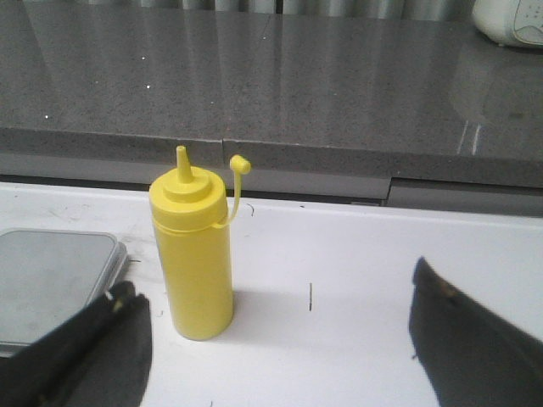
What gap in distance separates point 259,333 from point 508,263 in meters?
0.309

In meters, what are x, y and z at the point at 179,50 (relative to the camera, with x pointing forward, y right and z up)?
(0.803, -0.171, 0.274)

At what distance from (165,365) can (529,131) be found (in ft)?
1.768

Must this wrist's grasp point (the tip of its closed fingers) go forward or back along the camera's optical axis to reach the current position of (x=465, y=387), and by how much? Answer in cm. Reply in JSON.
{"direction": "back", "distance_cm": 3.0}

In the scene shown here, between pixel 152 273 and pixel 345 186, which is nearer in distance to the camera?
pixel 152 273

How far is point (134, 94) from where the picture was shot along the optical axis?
637mm

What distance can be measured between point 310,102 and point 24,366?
59.1 centimetres

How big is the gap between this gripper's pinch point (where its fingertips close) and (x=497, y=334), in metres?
0.055

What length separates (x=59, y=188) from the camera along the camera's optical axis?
604 mm

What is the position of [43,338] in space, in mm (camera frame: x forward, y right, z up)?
(83, -45, -29)

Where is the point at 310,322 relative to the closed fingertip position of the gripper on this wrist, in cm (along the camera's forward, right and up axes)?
(31.1, 3.9, -10.0)

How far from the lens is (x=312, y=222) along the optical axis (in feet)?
1.814

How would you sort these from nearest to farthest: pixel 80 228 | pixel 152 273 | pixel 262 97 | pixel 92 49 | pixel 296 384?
1. pixel 296 384
2. pixel 152 273
3. pixel 80 228
4. pixel 262 97
5. pixel 92 49

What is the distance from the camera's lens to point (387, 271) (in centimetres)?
48.5

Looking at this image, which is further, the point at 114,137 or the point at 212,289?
the point at 114,137

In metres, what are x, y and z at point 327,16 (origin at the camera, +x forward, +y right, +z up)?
(1.022, 0.143, 0.431)

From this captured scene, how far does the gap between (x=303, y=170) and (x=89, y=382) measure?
47.9 centimetres

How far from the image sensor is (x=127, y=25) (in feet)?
3.016

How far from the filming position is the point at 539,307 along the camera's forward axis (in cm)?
44.7

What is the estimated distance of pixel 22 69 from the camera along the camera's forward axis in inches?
27.91

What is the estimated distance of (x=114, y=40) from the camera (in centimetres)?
84.2

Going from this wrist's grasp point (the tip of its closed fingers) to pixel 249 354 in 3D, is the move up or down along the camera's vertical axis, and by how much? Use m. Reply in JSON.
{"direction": "down", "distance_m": 0.120}

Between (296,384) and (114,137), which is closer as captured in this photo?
(296,384)

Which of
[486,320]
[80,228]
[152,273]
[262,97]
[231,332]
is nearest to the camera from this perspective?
[486,320]

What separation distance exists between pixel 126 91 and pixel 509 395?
2.161 ft

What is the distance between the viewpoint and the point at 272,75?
2.332 feet

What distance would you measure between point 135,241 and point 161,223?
21.8 centimetres
